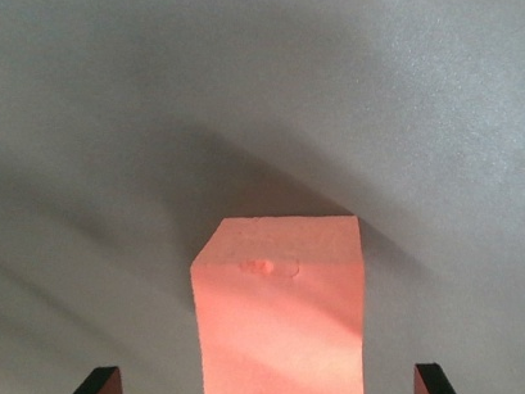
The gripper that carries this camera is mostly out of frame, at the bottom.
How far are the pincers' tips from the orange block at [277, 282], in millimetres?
31
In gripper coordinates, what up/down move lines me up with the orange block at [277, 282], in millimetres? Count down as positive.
-27
